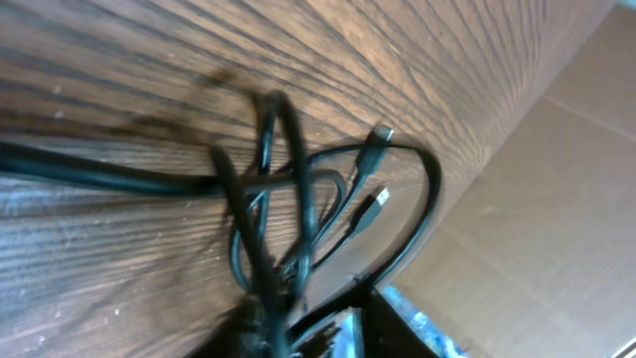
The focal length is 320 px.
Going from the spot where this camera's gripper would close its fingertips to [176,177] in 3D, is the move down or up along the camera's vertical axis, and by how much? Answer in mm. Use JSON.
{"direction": "up", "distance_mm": 34}

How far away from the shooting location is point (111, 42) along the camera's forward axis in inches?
2.58

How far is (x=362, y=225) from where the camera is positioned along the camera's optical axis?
10.55 inches

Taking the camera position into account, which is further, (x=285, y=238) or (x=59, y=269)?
(x=285, y=238)

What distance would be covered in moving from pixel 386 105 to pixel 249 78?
0.099 meters

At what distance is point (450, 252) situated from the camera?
32.77 inches

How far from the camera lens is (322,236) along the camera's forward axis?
21.8 centimetres

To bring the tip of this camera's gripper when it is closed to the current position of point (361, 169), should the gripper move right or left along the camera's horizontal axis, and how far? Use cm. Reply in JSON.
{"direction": "right", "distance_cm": 2.7}

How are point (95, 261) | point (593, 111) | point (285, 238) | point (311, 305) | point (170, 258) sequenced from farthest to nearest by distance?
1. point (593, 111)
2. point (311, 305)
3. point (285, 238)
4. point (170, 258)
5. point (95, 261)

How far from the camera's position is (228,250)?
0.150 meters

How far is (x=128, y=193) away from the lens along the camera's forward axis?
0.091 metres

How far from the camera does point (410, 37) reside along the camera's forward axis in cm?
15.0

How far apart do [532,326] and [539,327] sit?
1.3 centimetres

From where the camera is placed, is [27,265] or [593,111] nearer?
[27,265]

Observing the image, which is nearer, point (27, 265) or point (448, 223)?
point (27, 265)

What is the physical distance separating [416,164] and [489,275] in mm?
635

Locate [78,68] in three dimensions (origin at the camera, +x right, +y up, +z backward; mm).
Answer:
(-48, 22, -64)

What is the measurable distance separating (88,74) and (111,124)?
0.013 metres

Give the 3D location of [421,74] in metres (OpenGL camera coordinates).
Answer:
(0.059, 0.060, -0.184)

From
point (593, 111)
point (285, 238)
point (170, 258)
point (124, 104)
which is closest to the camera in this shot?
point (124, 104)

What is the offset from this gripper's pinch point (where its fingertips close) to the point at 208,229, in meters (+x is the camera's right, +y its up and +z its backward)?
(-0.043, 0.014, -0.034)

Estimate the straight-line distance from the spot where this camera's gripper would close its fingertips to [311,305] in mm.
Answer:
264

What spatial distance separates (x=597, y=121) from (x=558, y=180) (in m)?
0.141

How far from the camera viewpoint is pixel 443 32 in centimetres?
17.1

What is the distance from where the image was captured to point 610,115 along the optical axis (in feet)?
2.184

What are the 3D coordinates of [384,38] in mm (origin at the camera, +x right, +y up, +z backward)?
(27, 59, -134)

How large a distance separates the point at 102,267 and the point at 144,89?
0.061m
